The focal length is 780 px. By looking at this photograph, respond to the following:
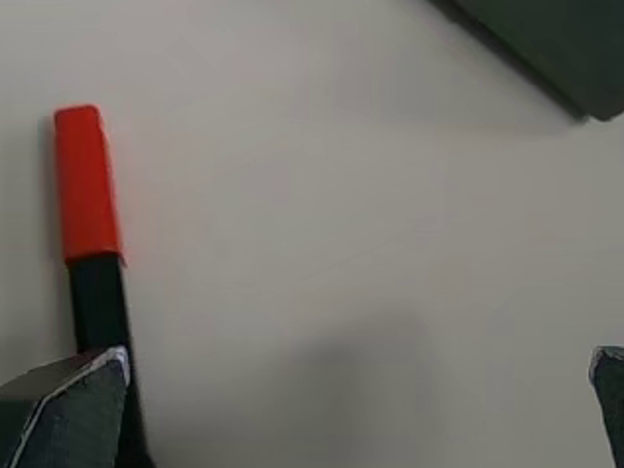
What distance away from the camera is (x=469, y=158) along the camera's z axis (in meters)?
0.16

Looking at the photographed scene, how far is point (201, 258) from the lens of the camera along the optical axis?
0.14 m

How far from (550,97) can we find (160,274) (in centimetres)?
9.3

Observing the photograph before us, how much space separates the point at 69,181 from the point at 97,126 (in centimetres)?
1.4

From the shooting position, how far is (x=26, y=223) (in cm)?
14.5

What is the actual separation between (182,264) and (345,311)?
32 mm

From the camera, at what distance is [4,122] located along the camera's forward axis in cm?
15.4

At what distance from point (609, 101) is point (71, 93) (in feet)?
0.36

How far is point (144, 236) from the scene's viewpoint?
0.15 m

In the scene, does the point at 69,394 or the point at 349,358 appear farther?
the point at 349,358

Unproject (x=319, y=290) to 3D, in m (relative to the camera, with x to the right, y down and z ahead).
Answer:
(0.001, 0.011, 0.144)

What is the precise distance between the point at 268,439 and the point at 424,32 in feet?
0.33

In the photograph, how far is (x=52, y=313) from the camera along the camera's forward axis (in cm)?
13.7

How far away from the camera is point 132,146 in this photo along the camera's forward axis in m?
0.15

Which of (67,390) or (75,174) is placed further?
(75,174)

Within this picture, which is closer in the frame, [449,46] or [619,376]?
[619,376]

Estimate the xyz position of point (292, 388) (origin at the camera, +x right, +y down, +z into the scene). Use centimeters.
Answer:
(-0.4, 2.7, 13.4)

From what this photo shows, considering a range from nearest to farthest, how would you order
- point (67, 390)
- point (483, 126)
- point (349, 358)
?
point (67, 390)
point (349, 358)
point (483, 126)

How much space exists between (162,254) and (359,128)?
0.163 ft

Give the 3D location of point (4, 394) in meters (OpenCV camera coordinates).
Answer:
(-0.031, 0.016, 0.076)

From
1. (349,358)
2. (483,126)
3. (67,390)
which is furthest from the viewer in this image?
(483,126)

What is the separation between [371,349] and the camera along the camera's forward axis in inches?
5.49

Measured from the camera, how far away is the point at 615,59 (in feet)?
0.51
